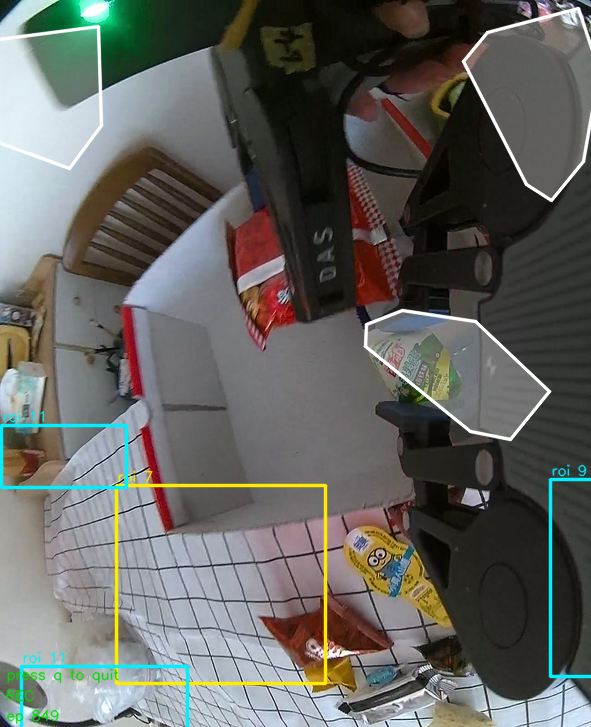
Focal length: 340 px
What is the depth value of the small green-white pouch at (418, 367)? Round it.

Roughly 13 cm.

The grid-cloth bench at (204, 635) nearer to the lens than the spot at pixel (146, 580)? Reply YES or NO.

YES

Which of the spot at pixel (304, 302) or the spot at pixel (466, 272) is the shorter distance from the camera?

The spot at pixel (466, 272) is nearer.

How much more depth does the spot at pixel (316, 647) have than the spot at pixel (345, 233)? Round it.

Depth difference is 11 cm.

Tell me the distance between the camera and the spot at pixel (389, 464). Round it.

25 cm, roughly.

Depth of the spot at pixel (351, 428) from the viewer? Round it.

Depth: 27 cm.

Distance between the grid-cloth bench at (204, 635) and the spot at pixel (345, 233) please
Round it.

Straight line: 49 cm.

